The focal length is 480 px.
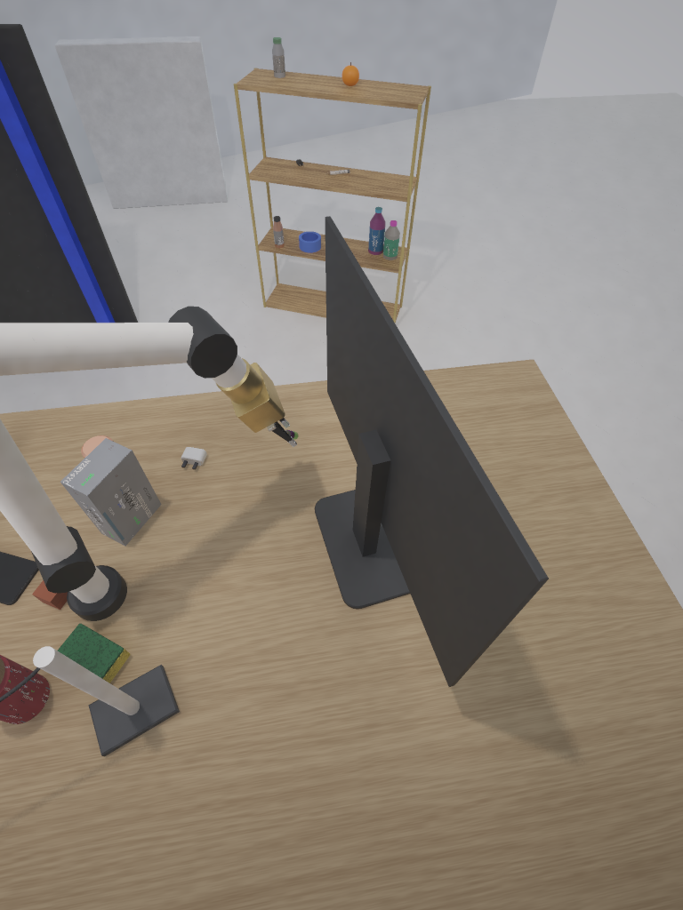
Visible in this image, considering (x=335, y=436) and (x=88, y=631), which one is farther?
(x=335, y=436)

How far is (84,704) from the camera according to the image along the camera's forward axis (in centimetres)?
69.7

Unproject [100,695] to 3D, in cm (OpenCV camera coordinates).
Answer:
(-29.0, 28.9, 57.7)

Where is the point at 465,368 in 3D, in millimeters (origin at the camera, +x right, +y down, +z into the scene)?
(295, -206, 1142)

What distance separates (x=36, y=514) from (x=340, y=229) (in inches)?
111.46

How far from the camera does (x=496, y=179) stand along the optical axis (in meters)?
3.428

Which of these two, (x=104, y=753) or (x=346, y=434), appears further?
(x=346, y=434)

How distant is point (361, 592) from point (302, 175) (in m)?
1.837

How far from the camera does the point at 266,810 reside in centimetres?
62.4

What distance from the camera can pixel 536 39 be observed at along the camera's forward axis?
417.8 cm

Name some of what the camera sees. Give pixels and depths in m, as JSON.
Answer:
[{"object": "monitor", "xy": [413, 486], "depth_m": 0.566}, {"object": "sponge", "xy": [94, 652], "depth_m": 0.707}]

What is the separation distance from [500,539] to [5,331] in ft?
1.551

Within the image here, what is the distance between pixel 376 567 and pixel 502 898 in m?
0.440

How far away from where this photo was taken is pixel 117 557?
83.7 cm

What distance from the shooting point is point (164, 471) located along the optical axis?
0.949 meters

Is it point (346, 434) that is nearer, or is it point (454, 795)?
point (454, 795)

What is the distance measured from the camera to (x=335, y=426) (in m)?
1.027

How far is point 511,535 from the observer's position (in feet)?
1.204
